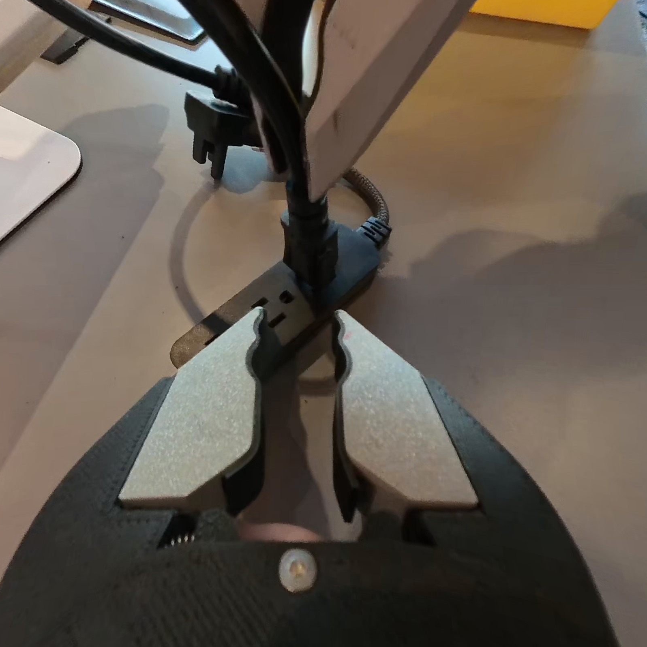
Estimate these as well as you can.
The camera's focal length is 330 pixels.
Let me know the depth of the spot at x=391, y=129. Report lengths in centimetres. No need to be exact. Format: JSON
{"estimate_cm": 26}

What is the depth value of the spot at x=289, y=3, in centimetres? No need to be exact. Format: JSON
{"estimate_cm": 8}

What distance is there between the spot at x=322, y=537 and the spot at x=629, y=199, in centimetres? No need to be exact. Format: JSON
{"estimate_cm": 29}

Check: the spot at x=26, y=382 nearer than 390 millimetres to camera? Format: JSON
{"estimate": true}

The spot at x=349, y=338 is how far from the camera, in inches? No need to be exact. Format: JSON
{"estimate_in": 4}

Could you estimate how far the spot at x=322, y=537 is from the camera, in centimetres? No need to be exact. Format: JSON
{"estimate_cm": 14}

